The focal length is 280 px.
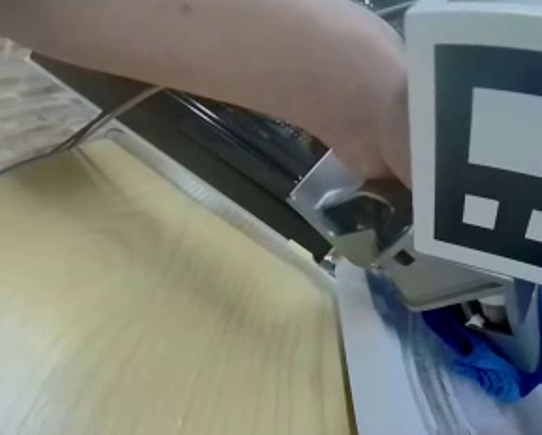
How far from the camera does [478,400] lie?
10.7 centimetres

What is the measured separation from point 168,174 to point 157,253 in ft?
0.33

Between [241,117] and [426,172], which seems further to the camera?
[241,117]

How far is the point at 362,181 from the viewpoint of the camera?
0.482 feet

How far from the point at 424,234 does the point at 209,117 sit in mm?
204

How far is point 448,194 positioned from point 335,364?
0.437 feet

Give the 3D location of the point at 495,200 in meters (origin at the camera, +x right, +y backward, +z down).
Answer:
(0.064, -0.068, -0.009)

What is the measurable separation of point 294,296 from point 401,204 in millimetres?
117

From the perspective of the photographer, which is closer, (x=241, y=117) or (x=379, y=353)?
(x=379, y=353)

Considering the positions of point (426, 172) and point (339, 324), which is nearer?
point (426, 172)

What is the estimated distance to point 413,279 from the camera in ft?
0.35

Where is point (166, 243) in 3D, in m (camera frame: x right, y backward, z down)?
(-0.066, -0.192, 0.014)

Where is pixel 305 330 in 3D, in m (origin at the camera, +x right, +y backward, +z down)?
(0.020, -0.183, 0.075)

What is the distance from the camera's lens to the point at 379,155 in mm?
128

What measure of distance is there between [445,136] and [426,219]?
3.0 cm

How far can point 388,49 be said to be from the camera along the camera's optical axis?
0.11 m

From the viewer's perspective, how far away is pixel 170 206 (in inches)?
9.10

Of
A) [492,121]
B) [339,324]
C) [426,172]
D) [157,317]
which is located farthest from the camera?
[339,324]

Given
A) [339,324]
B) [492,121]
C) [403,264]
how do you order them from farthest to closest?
[339,324]
[403,264]
[492,121]

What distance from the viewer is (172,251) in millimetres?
189

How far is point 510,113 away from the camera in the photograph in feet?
0.18

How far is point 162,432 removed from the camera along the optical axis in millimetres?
93
